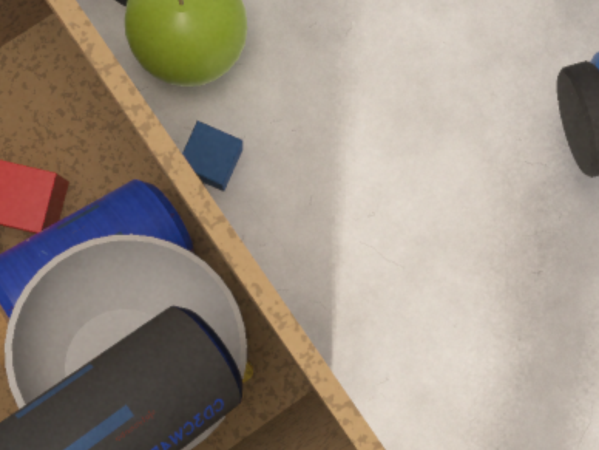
(1) Where along the depth axis is the point at (x=349, y=390), counting from the camera in centimetres? Roughly is fine. Use a full sentence.
Solution: The point at (x=349, y=390) is at a depth of 49 cm.
(2) please estimate depth for the cube @ (x=212, y=155)
I need it in centimetres. Roughly is fine. Use a full sentence.
Solution: The z-distance from the camera to the cube @ (x=212, y=155) is 47 cm.
(3) what depth is the point at (x=318, y=337) at
I need it in centimetres. Roughly is fine. Use a full sentence.
Solution: From the viewpoint of this photo, the point at (x=318, y=337) is 49 cm away.
(4) How far off is the point at (x=48, y=384) from whoever took this picture in centimetres? Roughly is fine. Use a full sentence.
Solution: The depth of the point at (x=48, y=384) is 39 cm.
